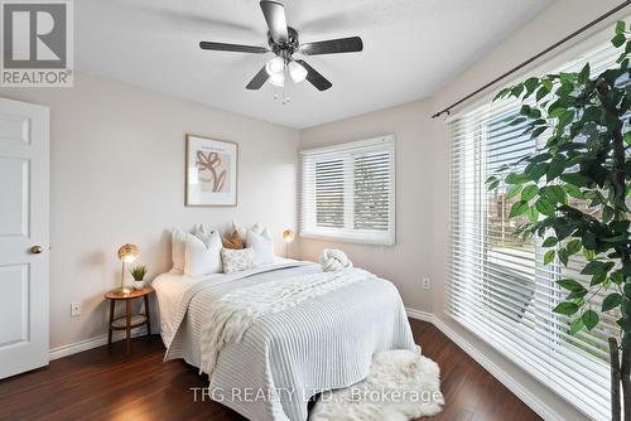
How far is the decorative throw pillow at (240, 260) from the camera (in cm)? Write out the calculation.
Edges: (221, 260), (256, 260)
Actual size ≈ 36.9 cm
Apparent size = 256 − 221 = 35 px
Focal length ≈ 280 px
Distance = focal length × actual size ÷ apparent size = 280 × 36.9 ÷ 35 = 295.2 cm
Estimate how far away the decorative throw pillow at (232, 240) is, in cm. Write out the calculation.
Edges: (222, 242), (245, 242)
Actual size ≈ 27.3 cm
Apparent size = 245 − 222 = 23 px
Distance = focal length × actual size ÷ apparent size = 280 × 27.3 ÷ 23 = 332.3 cm
